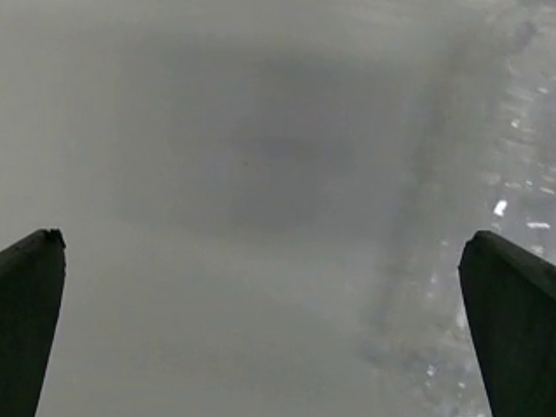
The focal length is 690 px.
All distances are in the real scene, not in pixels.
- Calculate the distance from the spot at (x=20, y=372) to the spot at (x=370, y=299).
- 8.6 in
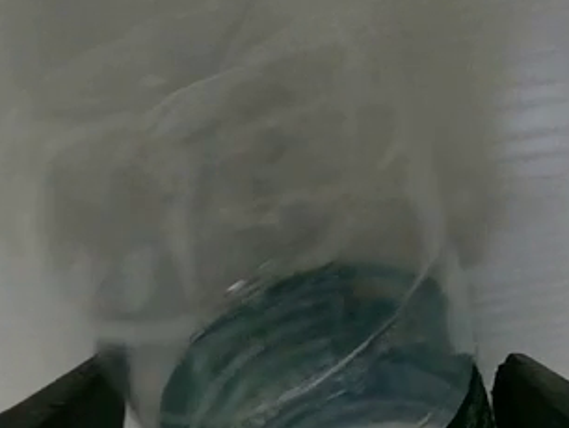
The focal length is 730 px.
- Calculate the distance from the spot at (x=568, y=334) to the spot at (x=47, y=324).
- 5.0 in
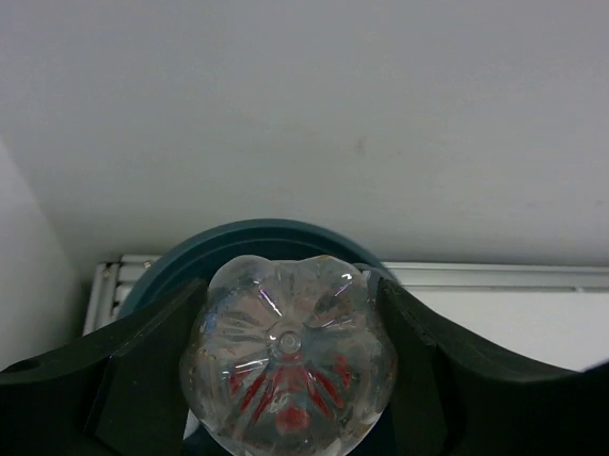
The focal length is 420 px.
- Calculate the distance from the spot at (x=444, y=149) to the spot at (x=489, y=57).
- 4.7 in
